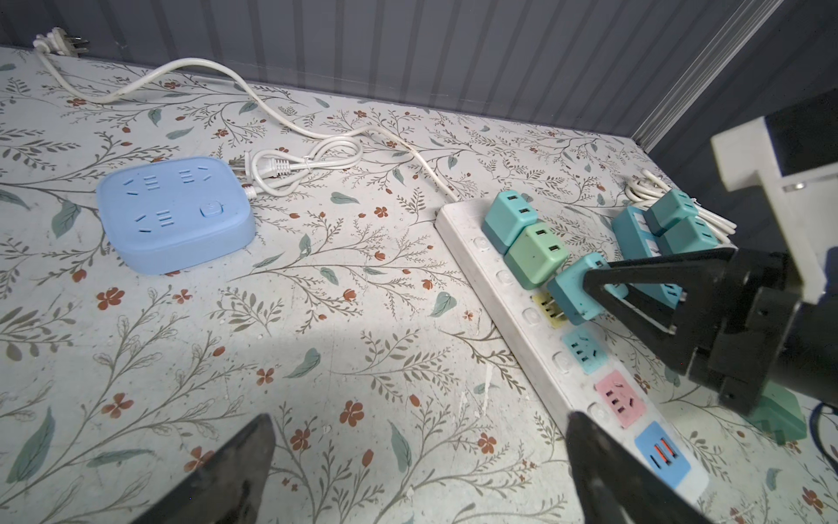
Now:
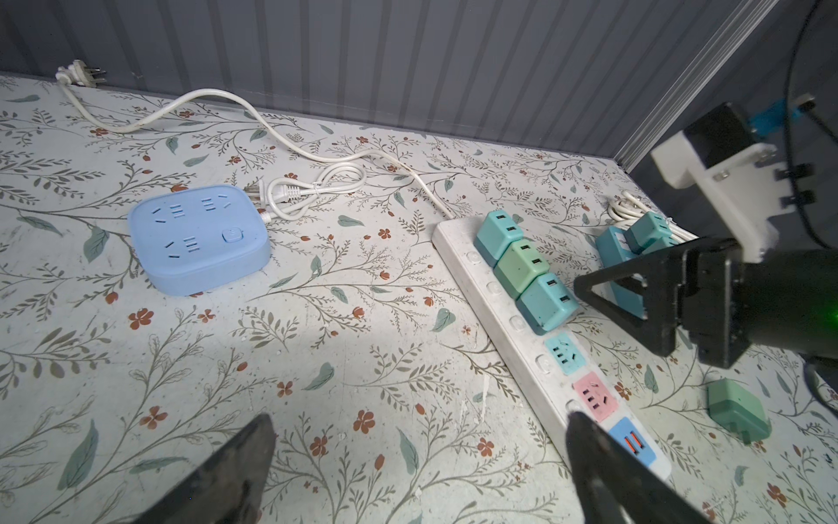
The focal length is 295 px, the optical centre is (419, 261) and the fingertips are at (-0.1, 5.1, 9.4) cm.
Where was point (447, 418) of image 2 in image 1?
[444, 411]
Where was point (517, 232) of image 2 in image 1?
[531, 215]
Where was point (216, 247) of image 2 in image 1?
[192, 222]
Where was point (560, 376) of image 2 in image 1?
[580, 376]
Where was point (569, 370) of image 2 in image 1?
[590, 368]
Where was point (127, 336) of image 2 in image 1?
[94, 316]
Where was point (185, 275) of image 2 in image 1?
[156, 251]
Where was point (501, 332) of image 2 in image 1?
[512, 326]
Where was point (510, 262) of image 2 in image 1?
[524, 249]
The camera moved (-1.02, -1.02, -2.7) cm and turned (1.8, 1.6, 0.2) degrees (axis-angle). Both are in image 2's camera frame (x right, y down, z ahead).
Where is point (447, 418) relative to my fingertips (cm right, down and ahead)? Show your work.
Same point in image 1: (444, 411)
Lens distortion: small
Without the rotation = (444, 411) rotated by (-1.8, -1.6, -0.2) degrees = (437, 422)
Disparity in x = 437 - 447 = -10 px
Pixels from centre = 437 - 419 = 18 px
Depth = (focal length × move right - pixels from centre × move ahead) / disparity = (295 × (-1.02) - 18 × (-2.7)) / (-10) = (-300.9 - (-48.6)) / (-10) = -252.3 / (-10) = 25.2 cm
Right of the camera ≈ 2.3 cm
Down from the camera ≈ 12.6 cm
From the fingertips = (right, down, depth) - fingertips = (2.3, 12.6, 25.2) - (-0.1, 5.1, 9.4) = (2.4, 7.5, 15.8) cm
Is that point where the fingertips would close? no
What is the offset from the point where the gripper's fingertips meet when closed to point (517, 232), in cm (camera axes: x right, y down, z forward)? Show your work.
Same point in image 1: (531, 215)
Lens distortion: small
Without the rotation = (531, 215) rotated by (-1.8, -1.6, -0.2) degrees = (521, 224)
Disparity in y = 224 - 232 = -8 px, too small to triangulate
Estimated depth ≈ 31.2 cm
Right of the camera ≈ 10.4 cm
Down from the camera ≈ -2.9 cm
From the fingertips = (right, down, depth) - fingertips = (10.4, -2.9, 31.2) - (-0.1, 5.1, 9.4) = (10.5, -8.0, 21.8) cm
Is that point where the fingertips would close? no
